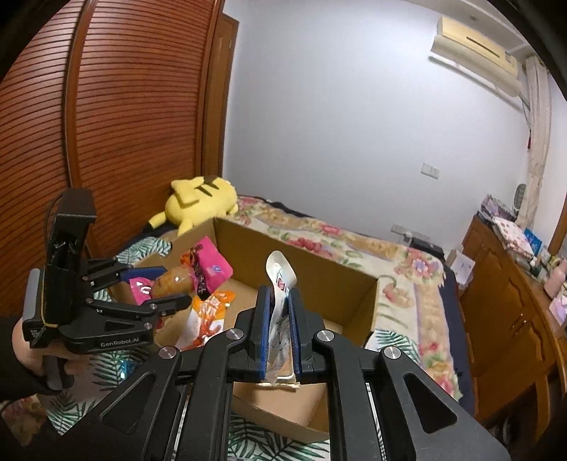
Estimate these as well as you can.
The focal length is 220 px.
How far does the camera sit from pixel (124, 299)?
22.9 centimetres.
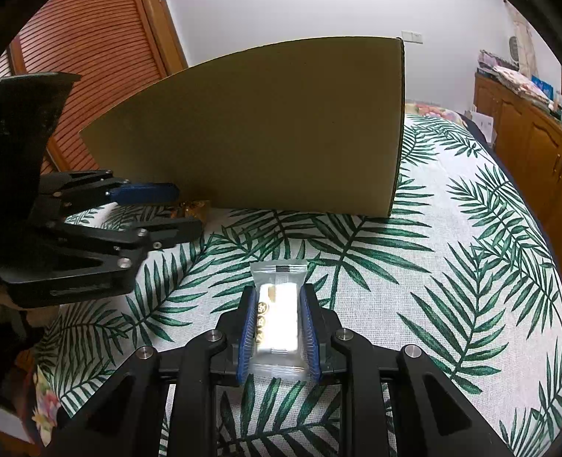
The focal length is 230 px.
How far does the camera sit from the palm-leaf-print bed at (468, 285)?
10.5 centimetres.
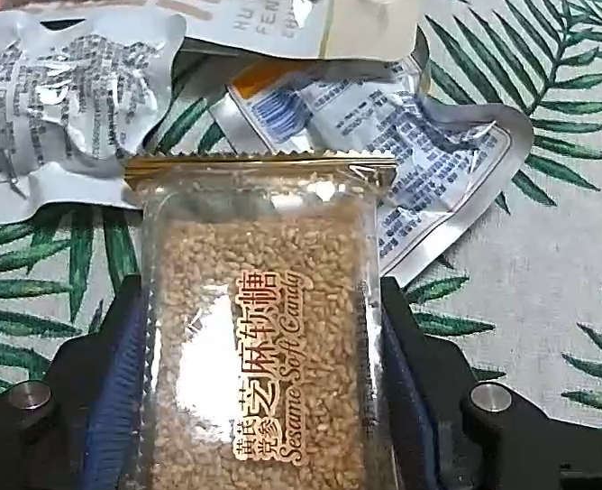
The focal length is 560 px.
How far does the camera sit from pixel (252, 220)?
12.2 centimetres.
